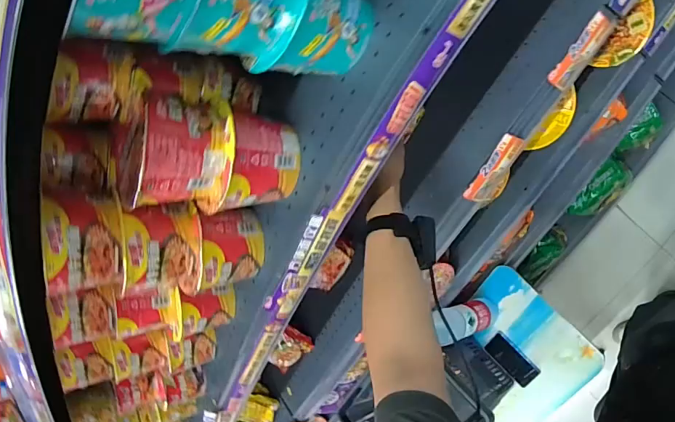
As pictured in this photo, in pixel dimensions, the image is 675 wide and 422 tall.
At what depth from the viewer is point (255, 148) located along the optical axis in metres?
0.497

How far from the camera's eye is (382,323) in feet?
1.541

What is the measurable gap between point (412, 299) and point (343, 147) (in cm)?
18.3

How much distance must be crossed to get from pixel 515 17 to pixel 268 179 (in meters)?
0.449

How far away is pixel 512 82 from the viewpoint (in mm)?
620

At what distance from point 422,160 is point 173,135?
45.5 cm

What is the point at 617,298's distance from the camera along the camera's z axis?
49.96 inches

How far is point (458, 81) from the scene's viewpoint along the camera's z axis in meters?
0.674

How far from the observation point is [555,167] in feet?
2.757

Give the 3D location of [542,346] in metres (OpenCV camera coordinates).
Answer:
(0.494, 0.364, 1.024)

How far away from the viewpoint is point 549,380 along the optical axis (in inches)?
39.66

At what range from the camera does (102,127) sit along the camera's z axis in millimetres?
575

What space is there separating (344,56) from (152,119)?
0.214 m

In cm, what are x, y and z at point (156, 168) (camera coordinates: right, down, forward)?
(-19.0, -3.4, 43.1)

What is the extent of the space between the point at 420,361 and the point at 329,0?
36.5cm

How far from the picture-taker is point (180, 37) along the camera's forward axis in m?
0.352

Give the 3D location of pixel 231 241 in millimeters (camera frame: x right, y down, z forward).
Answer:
(-143, 43, 584)
